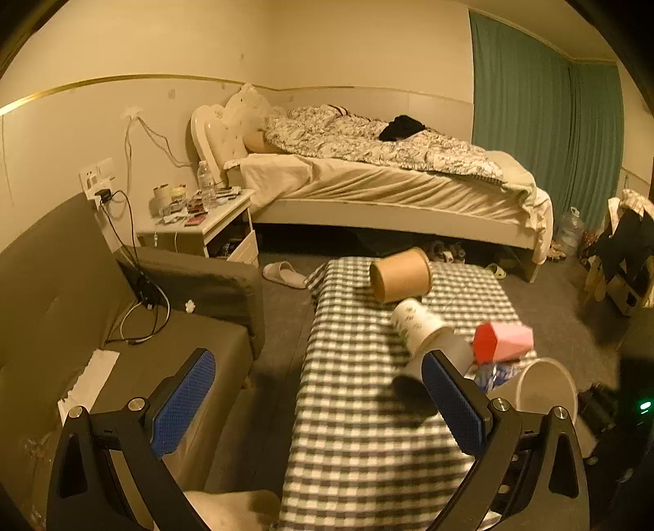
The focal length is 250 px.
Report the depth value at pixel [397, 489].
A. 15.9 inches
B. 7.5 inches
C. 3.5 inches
B
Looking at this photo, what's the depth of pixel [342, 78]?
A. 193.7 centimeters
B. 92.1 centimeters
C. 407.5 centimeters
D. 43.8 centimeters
A
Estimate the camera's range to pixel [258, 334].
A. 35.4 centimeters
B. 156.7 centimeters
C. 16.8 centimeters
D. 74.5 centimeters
D
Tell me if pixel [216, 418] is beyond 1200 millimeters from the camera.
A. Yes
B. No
B
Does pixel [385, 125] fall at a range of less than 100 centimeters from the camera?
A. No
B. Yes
A
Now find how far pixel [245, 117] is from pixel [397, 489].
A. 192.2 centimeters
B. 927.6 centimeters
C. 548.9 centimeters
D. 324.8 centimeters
A
